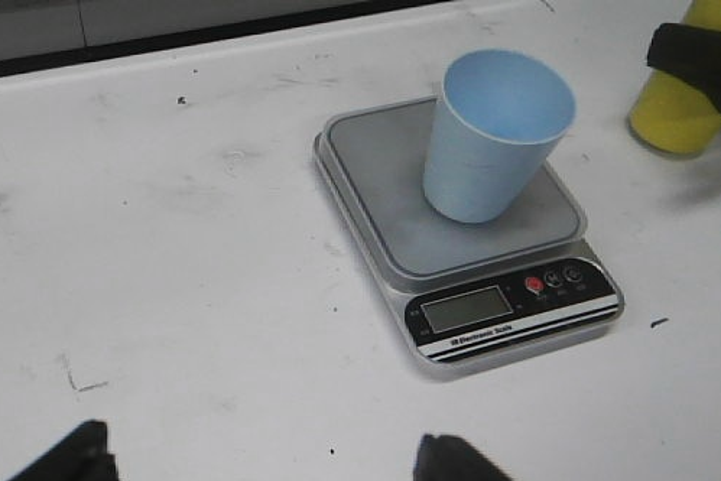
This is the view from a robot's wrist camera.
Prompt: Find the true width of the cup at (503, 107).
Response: approx. 7.0cm

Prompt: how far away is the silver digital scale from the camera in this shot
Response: approx. 44.6cm

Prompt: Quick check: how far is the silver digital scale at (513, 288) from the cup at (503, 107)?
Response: approx. 11.1cm

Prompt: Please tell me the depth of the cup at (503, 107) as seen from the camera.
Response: approx. 43.4cm

